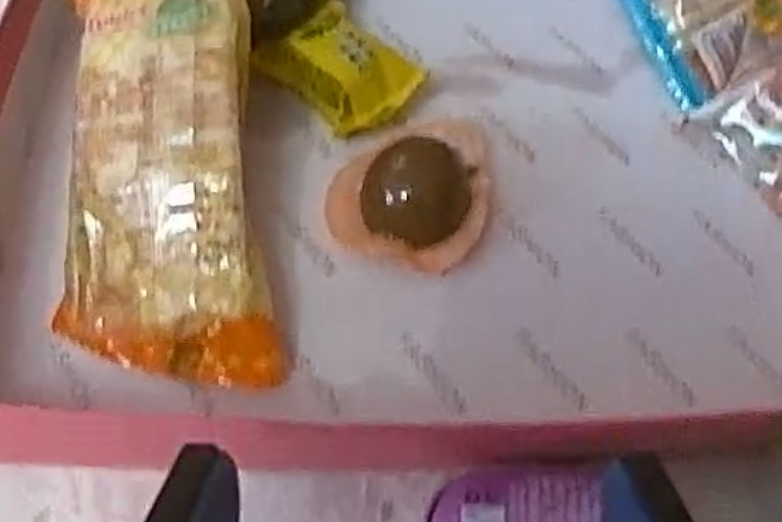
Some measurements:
**Distance of the round chocolate sweet from the lens (mm)?**
199 millimetres

**Give me the width of the round chocolate sweet, please. (in mm)**
25 millimetres

**For this image, determine the depth of the pink box. (in mm)**
203 millimetres

